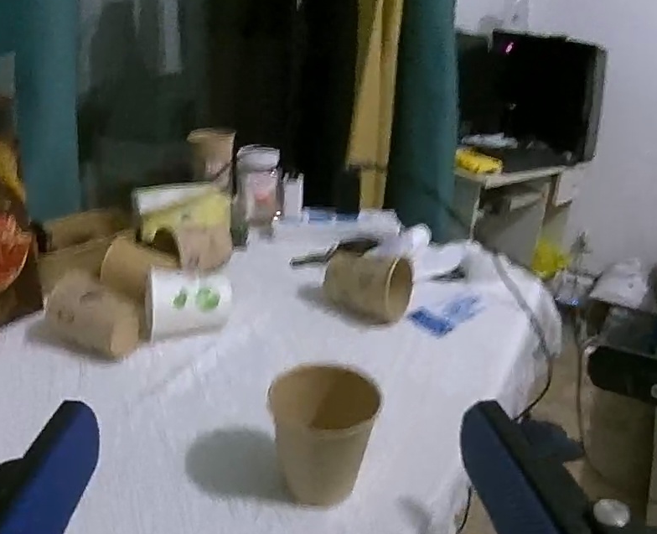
Okay, how far behind pixel 182,110 does pixel 559,301 sit in centimeters? No need to be exact. Spell it out.
Answer: Sixty-six centimetres.
Tell me how far into the scene pixel 454,296 sits, measured from the camera. In centimeters, please. No need to be exact. Spell it out.
Answer: Sixty-four centimetres.
Between pixel 281,381 and pixel 38,277, which is further from where the shot was taken?
Answer: Pixel 38,277.
Depth of pixel 410,146 from the viewer in centimeters? No need to be exact. Spell it out.
Answer: One hundred twenty-five centimetres.
Give the depth of pixel 322,184 relative to the camera. In centimeters, please. No need to be exact. Spell it out.
Answer: One hundred thirty-one centimetres.
